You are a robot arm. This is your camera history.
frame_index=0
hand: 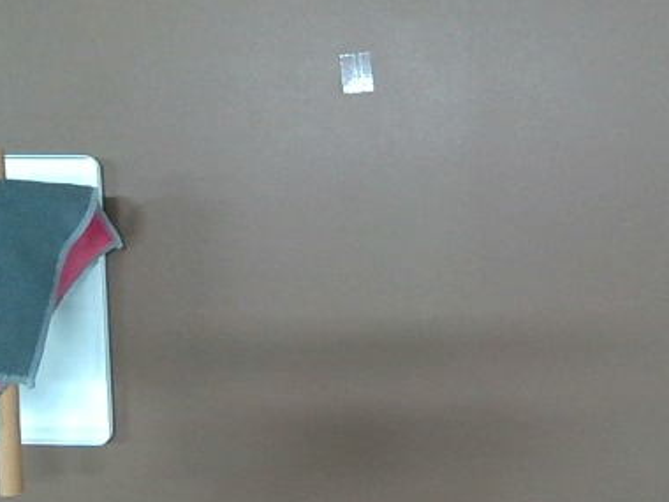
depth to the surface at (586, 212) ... 53.6 cm
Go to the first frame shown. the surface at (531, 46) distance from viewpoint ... 53.0 cm
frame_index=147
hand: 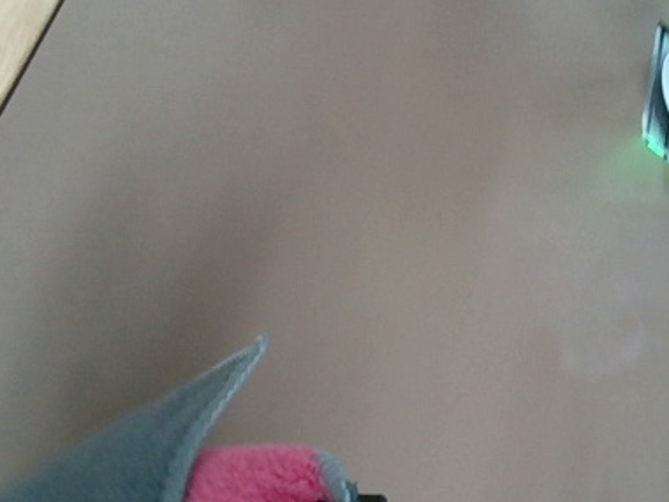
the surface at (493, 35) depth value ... 73.8 cm
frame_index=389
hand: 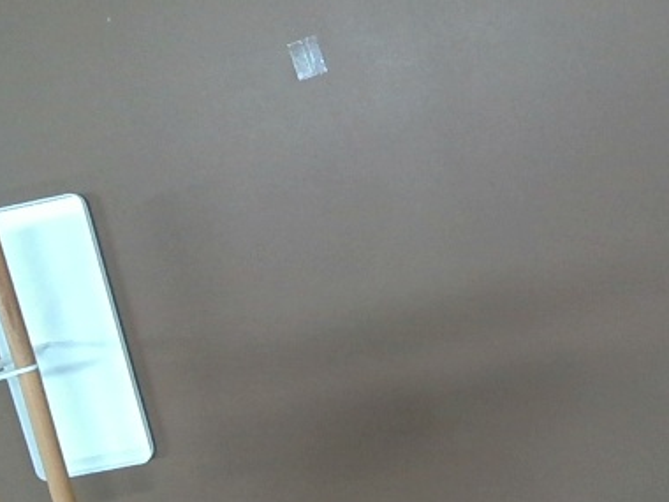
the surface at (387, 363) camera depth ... 58.0 cm
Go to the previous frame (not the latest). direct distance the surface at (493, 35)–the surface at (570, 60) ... 12.6 cm
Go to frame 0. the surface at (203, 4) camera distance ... 55.0 cm
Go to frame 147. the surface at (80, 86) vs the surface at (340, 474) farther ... the surface at (80, 86)
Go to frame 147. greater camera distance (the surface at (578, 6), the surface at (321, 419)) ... the surface at (578, 6)
